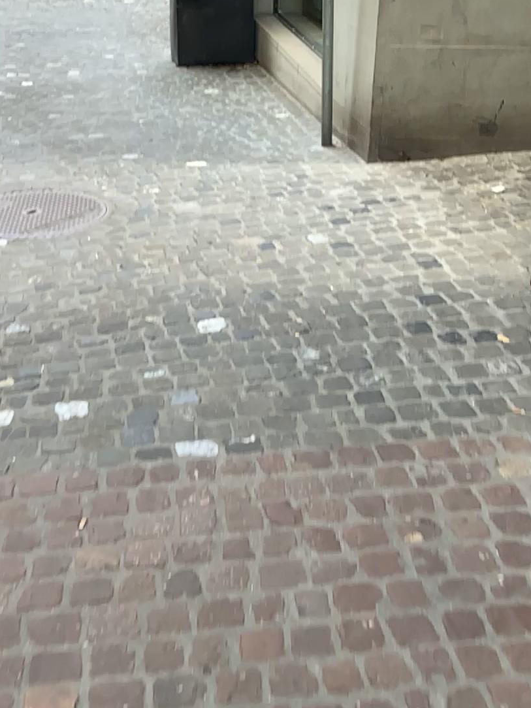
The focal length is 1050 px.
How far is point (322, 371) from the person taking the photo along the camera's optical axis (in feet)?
10.5

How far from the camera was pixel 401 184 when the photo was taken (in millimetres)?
4832

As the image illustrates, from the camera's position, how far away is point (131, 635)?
217cm

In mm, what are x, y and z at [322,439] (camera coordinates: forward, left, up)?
(2842, -152, -226)

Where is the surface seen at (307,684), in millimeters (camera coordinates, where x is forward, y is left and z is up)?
(2038, -78, -612)

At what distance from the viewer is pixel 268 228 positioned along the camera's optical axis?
14.2 feet

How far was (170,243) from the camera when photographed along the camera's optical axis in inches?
166

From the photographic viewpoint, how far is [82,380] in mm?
3172

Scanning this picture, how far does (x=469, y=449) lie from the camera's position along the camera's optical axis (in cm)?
276

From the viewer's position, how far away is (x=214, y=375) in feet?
10.5

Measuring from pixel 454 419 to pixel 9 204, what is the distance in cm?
259

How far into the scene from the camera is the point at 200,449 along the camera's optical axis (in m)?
2.81

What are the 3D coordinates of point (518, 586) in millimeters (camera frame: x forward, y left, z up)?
(2280, -530, -483)
